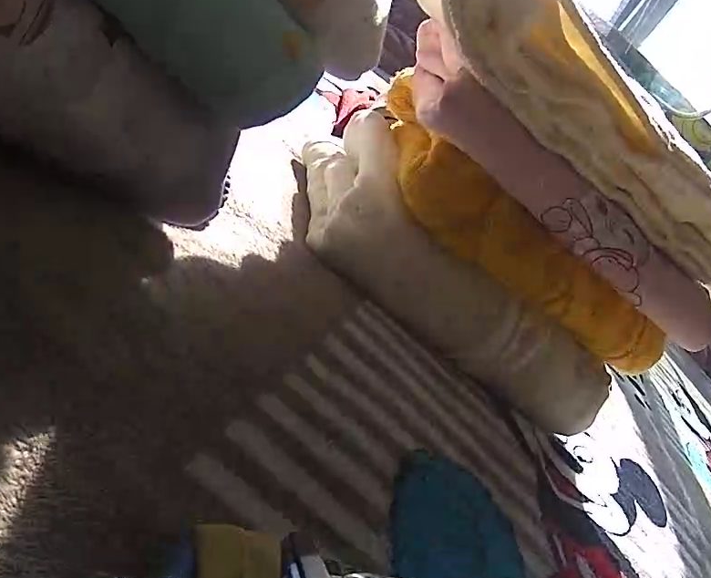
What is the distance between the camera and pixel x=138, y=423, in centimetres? Pixel x=138, y=423 sits about 17.9 cm away.
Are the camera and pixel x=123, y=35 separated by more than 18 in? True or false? False.
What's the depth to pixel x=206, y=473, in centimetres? 18.3 cm, roughly.
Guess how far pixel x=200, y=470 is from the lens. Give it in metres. 0.182 m, roughly.
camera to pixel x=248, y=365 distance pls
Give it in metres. Estimated at 0.238 m.
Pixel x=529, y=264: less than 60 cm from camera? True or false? True.
